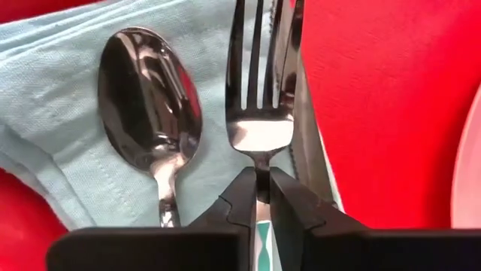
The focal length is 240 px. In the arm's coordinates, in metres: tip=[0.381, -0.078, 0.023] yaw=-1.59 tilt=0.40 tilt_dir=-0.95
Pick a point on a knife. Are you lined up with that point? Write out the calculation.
Knife: at (302, 153)
Spot straight below the gripper: (252, 171)
Error right in the picture ≈ 0.025 m
Error up in the picture ≈ 0.009 m
Picture right, in the arm's axes = (cos(yaw), sin(yaw)) = (cos(-1.59), sin(-1.59)) = (-0.019, -1.000)
Picture up, in the arm's axes = (-sin(yaw), cos(yaw)) = (1.000, -0.019)
Move = error right × picture right + error up × picture up = 0.025 × (-0.019, -1.000) + 0.009 × (1.000, -0.019) = (0.009, -0.025) m
New position = tip + move = (0.381, -0.078) + (0.009, -0.025) = (0.390, -0.103) m
Distance to move = √(0.009² + (-0.025)²) = 0.027 m
Lined up (within 0.02 m)? 0.027 ≥ 0.02, so no
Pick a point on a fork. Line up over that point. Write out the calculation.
Fork: at (261, 134)
Spot straight below the gripper: (252, 171)
Error right in the picture ≈ -0.003 m
Error up in the picture ≈ 0.021 m
Picture right, in the arm's axes = (cos(yaw), sin(yaw)) = (cos(-1.59), sin(-1.59)) = (-0.019, -1.000)
Picture up, in the arm's axes = (-sin(yaw), cos(yaw)) = (1.000, -0.019)
Move = error right × picture right + error up × picture up = -0.003 × (-0.019, -1.000) + 0.021 × (1.000, -0.019) = (0.021, 0.003) m
New position = tip + move = (0.381, -0.078) + (0.021, 0.003) = (0.402, -0.075) m
Distance to move = √(0.021² + 0.003²) = 0.021 m
Already lined up (within 0.02 m)? 0.021 ≥ 0.02, so no
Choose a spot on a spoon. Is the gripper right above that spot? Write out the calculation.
Spoon: at (150, 98)
Spot straight below the gripper: (252, 171)
Error right in the picture ≈ -0.047 m
Error up in the picture ≈ 0.037 m
Picture right, in the arm's axes = (cos(yaw), sin(yaw)) = (cos(-1.59), sin(-1.59)) = (-0.019, -1.000)
Picture up, in the arm's axes = (-sin(yaw), cos(yaw)) = (1.000, -0.019)
Move = error right × picture right + error up × picture up = -0.047 × (-0.019, -1.000) + 0.037 × (1.000, -0.019) = (0.038, 0.046) m
New position = tip + move = (0.381, -0.078) + (0.038, 0.046) = (0.419, -0.032) m
Distance to move = √(0.038² + 0.046²) = 0.060 m
Lined up (within 0.02 m)? 0.060 ≥ 0.02, so no
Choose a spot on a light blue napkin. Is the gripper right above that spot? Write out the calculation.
Light blue napkin: at (61, 113)
Spot straight below the gripper: (252, 171)
Error right in the picture ≈ -0.081 m
Error up in the picture ≈ 0.031 m
Picture right, in the arm's axes = (cos(yaw), sin(yaw)) = (cos(-1.59), sin(-1.59)) = (-0.019, -1.000)
Picture up, in the arm's axes = (-sin(yaw), cos(yaw)) = (1.000, -0.019)
Move = error right × picture right + error up × picture up = -0.081 × (-0.019, -1.000) + 0.031 × (1.000, -0.019) = (0.033, 0.080) m
New position = tip + move = (0.381, -0.078) + (0.033, 0.080) = (0.414, 0.002) m
Distance to move = √(0.033² + 0.080²) = 0.087 m
Lined up (within 0.02 m)? 0.087 ≥ 0.02, so no
